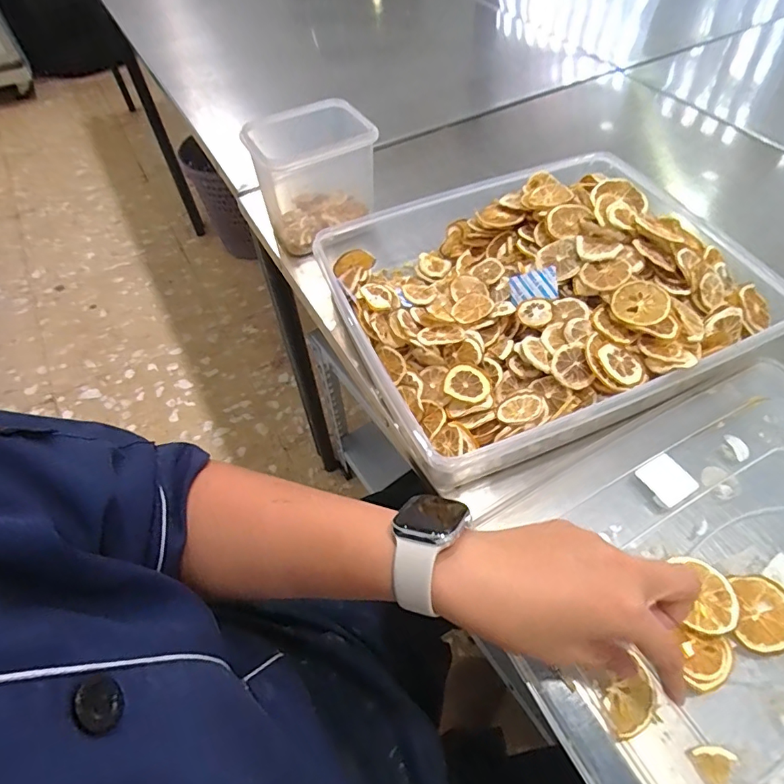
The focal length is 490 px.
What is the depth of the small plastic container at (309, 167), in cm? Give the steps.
Opposite edges: (258, 119), (306, 256)
True size ≈ 16.5 cm
Size in pixels = sqrt((306 - 258)^2 + (256 - 119)^2) = 145 px
Distance = focal length * true size / size in pixels = 490 * 16.5 / 145 = 55.8 cm
